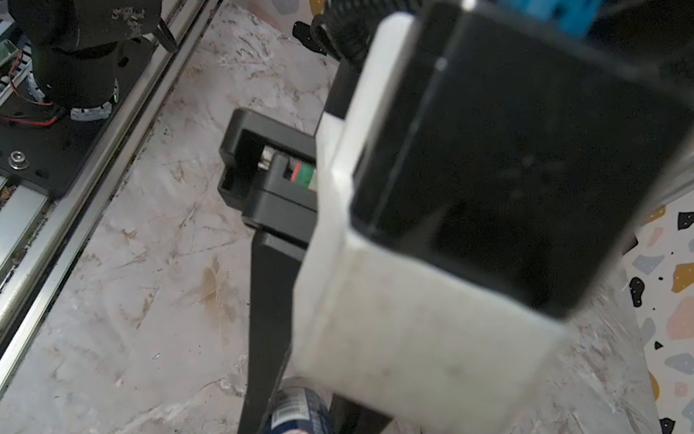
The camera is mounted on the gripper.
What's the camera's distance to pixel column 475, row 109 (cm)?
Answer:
4.7
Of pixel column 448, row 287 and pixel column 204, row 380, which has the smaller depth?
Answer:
pixel column 448, row 287
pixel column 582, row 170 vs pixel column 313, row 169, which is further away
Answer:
pixel column 313, row 169
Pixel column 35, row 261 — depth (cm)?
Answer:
30.3
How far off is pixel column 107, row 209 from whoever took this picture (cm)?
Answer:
35.3
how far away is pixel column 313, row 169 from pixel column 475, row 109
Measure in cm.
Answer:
8.2
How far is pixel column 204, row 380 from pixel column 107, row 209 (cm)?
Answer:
15.5
